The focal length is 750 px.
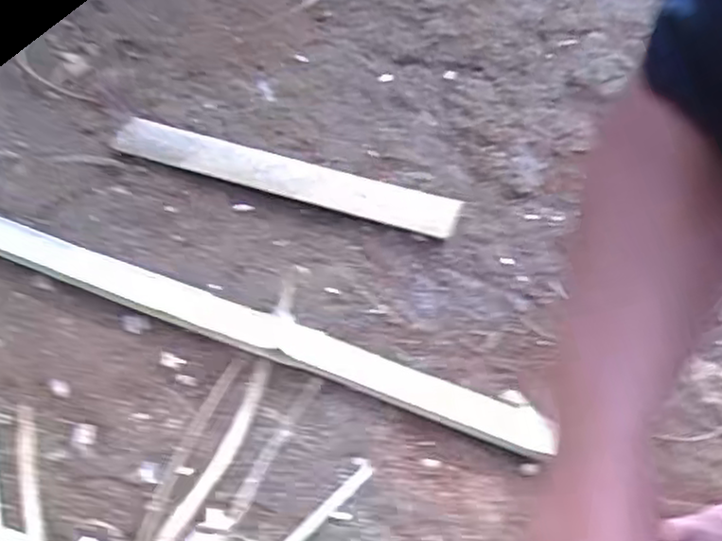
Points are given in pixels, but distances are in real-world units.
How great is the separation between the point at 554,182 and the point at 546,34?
0.738 feet

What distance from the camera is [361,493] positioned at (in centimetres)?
52.4

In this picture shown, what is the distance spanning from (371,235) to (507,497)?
0.256 m

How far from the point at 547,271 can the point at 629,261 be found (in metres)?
0.344

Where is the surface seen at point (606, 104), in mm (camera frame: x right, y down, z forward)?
(254, -172, 778)

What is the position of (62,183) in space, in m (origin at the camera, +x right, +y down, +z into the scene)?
(-0.279, -0.081, 0.704)

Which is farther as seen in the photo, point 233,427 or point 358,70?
point 358,70

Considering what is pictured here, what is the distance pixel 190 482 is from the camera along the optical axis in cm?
53.8

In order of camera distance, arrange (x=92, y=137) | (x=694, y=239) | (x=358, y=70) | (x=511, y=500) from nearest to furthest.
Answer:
(x=694, y=239), (x=511, y=500), (x=92, y=137), (x=358, y=70)

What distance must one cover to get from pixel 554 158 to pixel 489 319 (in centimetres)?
20.2

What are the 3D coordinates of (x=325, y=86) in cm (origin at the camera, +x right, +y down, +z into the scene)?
(-3.8, -19.8, 80.7)

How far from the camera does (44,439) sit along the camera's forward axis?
54.8 cm

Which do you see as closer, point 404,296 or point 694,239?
point 694,239

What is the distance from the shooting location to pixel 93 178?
0.710 m

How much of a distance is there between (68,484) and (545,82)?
59.4 centimetres

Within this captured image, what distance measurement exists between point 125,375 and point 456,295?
0.276m

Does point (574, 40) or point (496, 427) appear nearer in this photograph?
point (496, 427)

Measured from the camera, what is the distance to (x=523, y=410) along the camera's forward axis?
0.564m

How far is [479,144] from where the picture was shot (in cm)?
74.6

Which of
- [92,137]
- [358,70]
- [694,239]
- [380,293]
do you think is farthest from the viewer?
[358,70]

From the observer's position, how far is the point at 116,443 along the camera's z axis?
551 mm

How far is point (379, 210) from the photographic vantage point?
676 millimetres

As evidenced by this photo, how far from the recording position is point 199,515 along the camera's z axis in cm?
51.7
